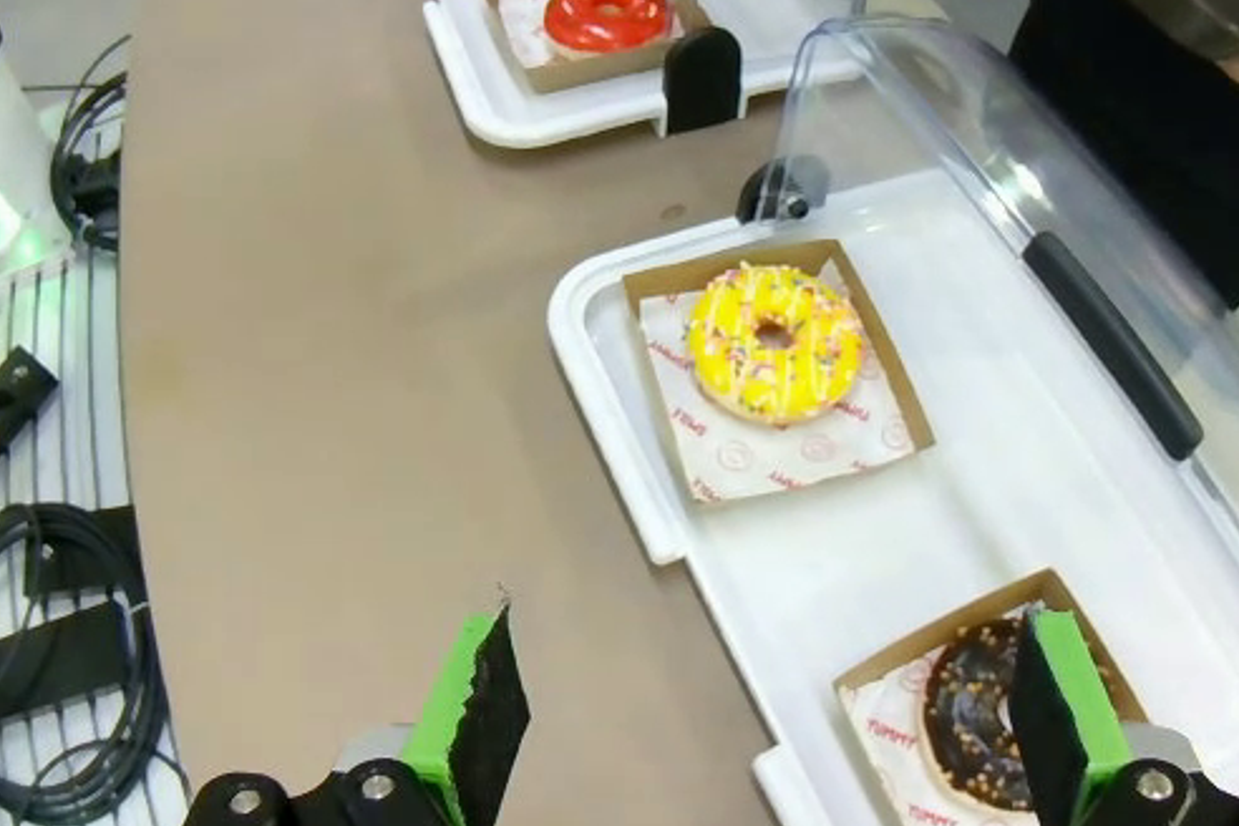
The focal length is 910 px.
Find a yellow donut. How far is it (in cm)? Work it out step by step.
Location: (776, 341)
Edge pixels: (696, 306), (851, 384)
Size in the image = √((851 − 696)² + (384 − 306)²) = 174 px
Actual size ≈ 9.2 cm
Distance from the camera = focal length × actual size ÷ size in the image = 910 × 9.2 ÷ 174 = 48.1 cm
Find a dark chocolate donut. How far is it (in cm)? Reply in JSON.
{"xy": [973, 676], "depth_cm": 38.3}
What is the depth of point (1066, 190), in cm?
37.0
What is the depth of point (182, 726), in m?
0.359
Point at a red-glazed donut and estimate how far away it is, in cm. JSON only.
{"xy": [603, 13], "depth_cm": 61.1}
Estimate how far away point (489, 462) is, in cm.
45.7
